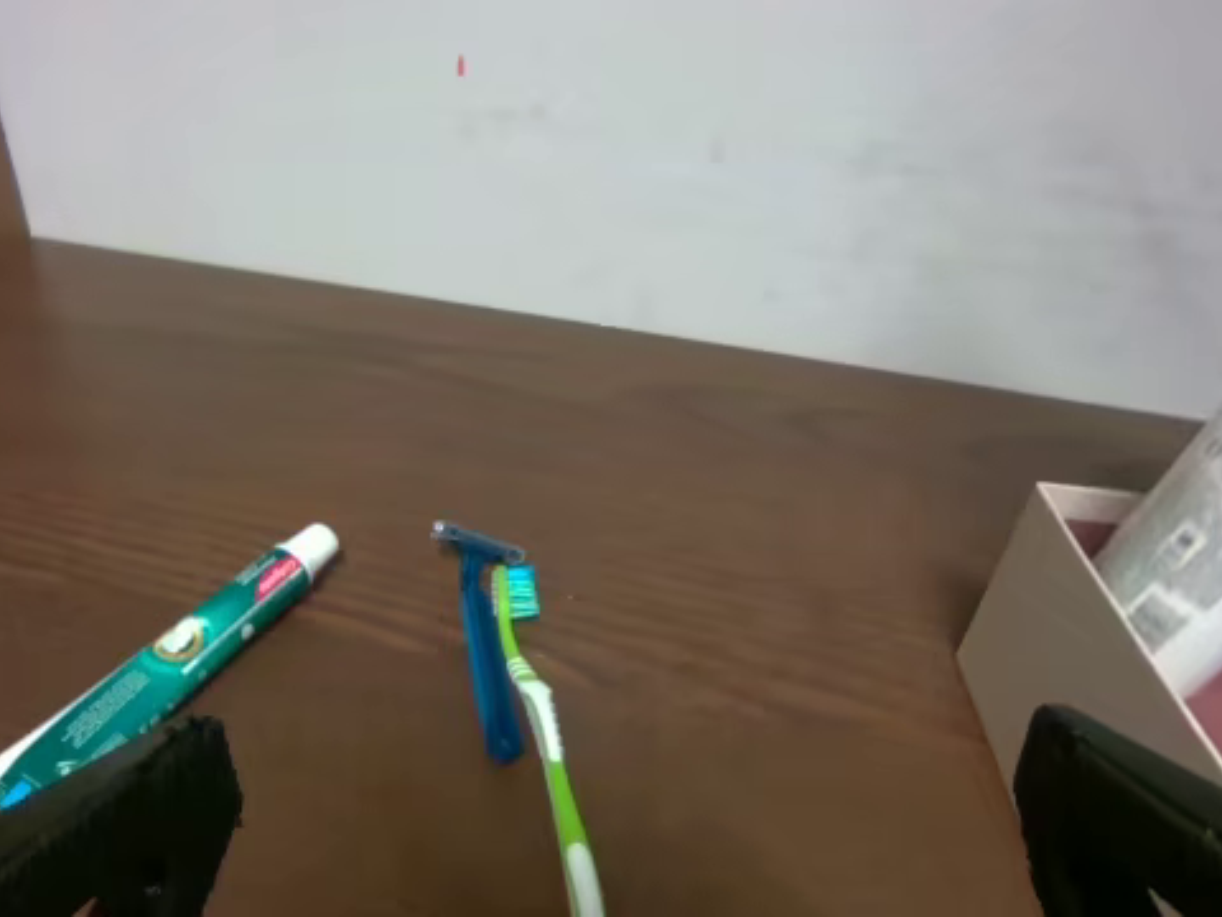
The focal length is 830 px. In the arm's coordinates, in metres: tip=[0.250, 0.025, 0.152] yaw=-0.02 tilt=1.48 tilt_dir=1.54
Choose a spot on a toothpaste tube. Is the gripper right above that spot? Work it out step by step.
Toothpaste tube: pixel (146, 689)
Where the gripper would land: below the picture
Error right in the picture ~ -0.139 m
Error up in the picture ~ 0.135 m
Picture right, in the arm's axes = (cos(yaw), sin(yaw)) = (cos(-0.02), sin(-0.02)) = (1.000, -0.020)
Picture up, in the arm's axes = (-sin(yaw), cos(yaw)) = (0.020, 1.000)
Move = error right * picture right + error up * picture up = -0.139 * (1.000, -0.020) + 0.135 * (0.020, 1.000) = (-0.136, 0.138) m
New position = tip + move = (0.250, 0.025) + (-0.136, 0.138) = (0.114, 0.163) m
Distance to move = sqrt((-0.136)**2 + 0.138**2) = 0.194 m
Lined up (within 0.02 m)? 0.194 >= 0.02, so no
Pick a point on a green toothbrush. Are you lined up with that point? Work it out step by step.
Green toothbrush: pixel (512, 576)
Where the gripper would land: below the picture
Error right in the picture ~ -0.020 m
Error up in the picture ~ 0.216 m
Picture right, in the arm's axes = (cos(yaw), sin(yaw)) = (cos(-0.02), sin(-0.02)) = (1.000, -0.020)
Picture up, in the arm's axes = (-sin(yaw), cos(yaw)) = (0.020, 1.000)
Move = error right * picture right + error up * picture up = -0.020 * (1.000, -0.020) + 0.216 * (0.020, 1.000) = (-0.016, 0.216) m
New position = tip + move = (0.250, 0.025) + (-0.016, 0.216) = (0.234, 0.241) m
Distance to move = sqrt((-0.016)**2 + 0.216**2) = 0.217 m
Lined up (within 0.02 m)? 0.217 >= 0.02, so no
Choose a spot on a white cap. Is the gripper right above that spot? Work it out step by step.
White cap: pixel (314, 543)
Where the gripper would land: below the picture
Error right in the picture ~ -0.104 m
Error up in the picture ~ 0.213 m
Picture right, in the arm's axes = (cos(yaw), sin(yaw)) = (cos(-0.02), sin(-0.02)) = (1.000, -0.020)
Picture up, in the arm's axes = (-sin(yaw), cos(yaw)) = (0.020, 1.000)
Move = error right * picture right + error up * picture up = -0.104 * (1.000, -0.020) + 0.213 * (0.020, 1.000) = (-0.100, 0.215) m
New position = tip + move = (0.250, 0.025) + (-0.100, 0.215) = (0.150, 0.240) m
Distance to move = sqrt((-0.100)**2 + 0.215**2) = 0.237 m
Lined up (within 0.02 m)? 0.237 >= 0.02, so no
